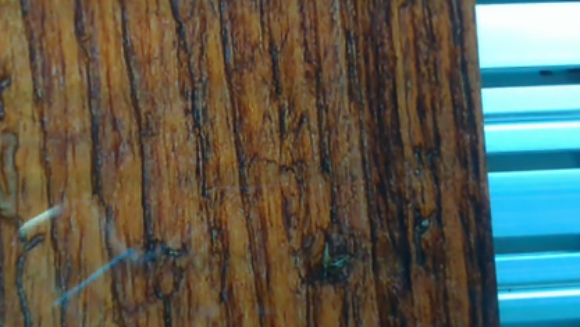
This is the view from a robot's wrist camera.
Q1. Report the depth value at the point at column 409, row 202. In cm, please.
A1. 29.4 centimeters.

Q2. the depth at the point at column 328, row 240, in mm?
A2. The point at column 328, row 240 sits about 289 millimeters away.

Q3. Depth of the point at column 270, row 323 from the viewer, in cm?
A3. I'd say 28.4 centimeters.

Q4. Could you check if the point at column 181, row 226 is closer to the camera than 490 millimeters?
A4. Yes

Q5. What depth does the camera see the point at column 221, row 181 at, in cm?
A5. 28.5 centimeters, roughly.

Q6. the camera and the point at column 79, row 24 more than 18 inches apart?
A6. No

